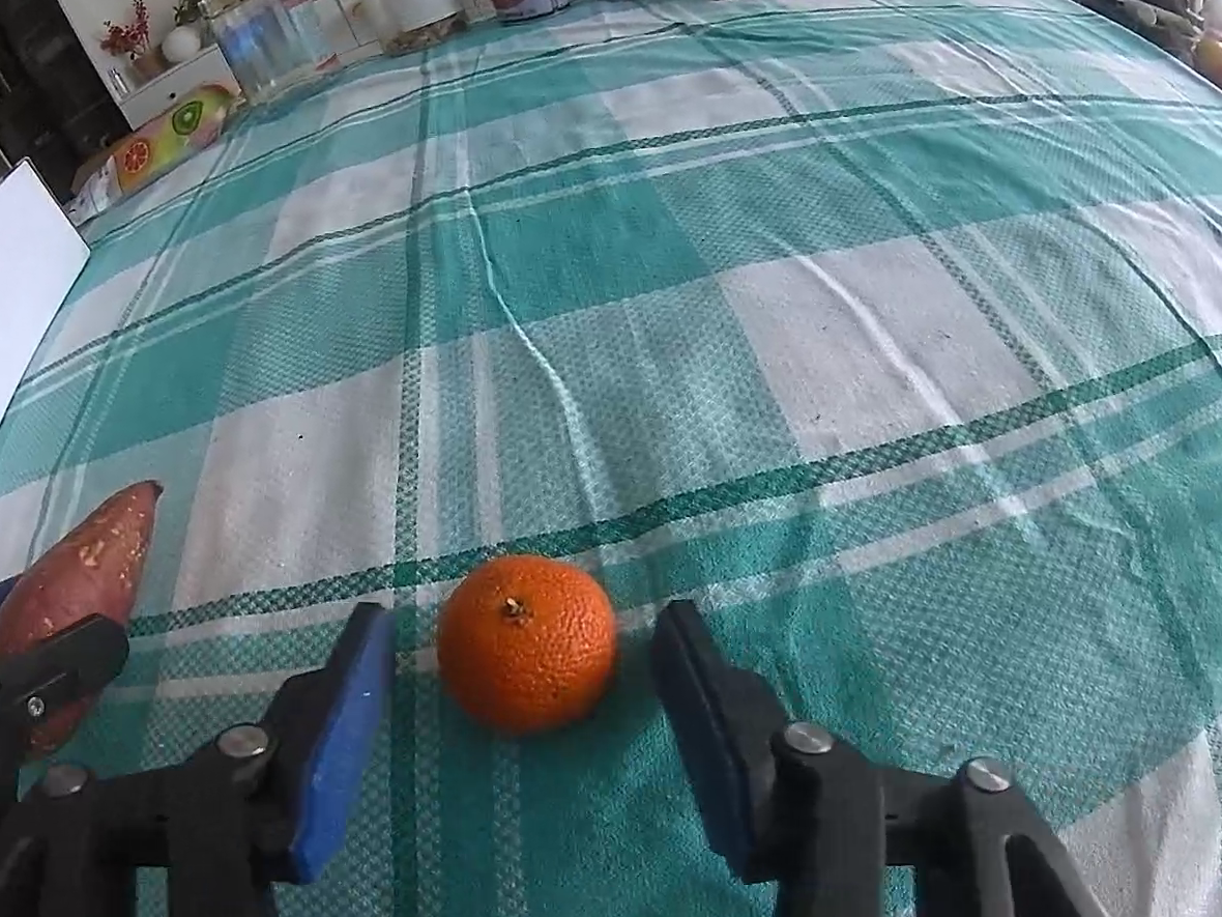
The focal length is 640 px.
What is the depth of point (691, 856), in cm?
9.6
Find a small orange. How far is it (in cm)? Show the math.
Pixel: (528, 643)
Endpoints: (435, 645), (617, 645)
Size in the image = 617 − 435 = 182 px
True size ≈ 3.3 cm
Distance from the camera = focal length × true size ÷ size in the image = 640 × 3.3 ÷ 182 = 11.6 cm
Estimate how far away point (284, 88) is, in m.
0.461
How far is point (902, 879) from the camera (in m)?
0.080
